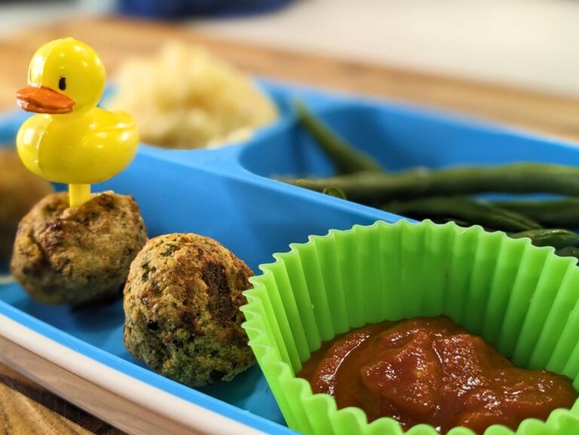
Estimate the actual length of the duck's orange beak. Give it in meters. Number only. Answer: 0.011
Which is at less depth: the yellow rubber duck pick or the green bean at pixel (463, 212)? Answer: yellow rubber duck pick
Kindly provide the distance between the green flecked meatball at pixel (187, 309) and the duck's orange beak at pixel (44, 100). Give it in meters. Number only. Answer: 0.046
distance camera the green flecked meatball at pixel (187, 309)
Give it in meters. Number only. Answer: 0.203
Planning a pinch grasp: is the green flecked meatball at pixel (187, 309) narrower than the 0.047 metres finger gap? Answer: Yes
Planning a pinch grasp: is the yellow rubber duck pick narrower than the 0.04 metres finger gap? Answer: Yes
